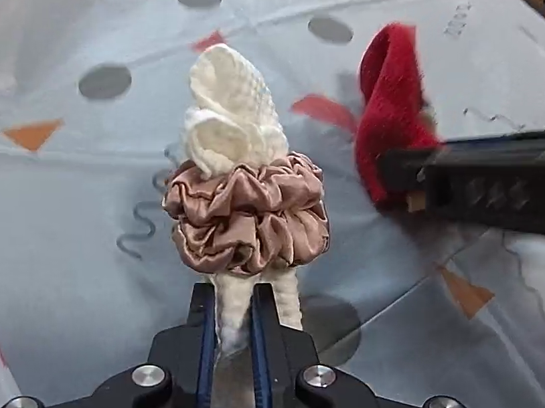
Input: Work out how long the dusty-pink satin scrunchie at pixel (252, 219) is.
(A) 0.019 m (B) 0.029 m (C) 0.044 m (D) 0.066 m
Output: (C)
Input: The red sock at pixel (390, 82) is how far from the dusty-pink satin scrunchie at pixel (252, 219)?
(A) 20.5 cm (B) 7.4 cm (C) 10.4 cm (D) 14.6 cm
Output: (C)
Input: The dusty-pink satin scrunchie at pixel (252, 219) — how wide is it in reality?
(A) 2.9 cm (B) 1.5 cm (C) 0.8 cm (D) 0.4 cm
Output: (A)
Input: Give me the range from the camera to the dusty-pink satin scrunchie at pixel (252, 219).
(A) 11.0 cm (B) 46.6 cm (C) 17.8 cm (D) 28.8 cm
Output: (A)
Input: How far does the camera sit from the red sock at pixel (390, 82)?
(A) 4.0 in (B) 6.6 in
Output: (B)
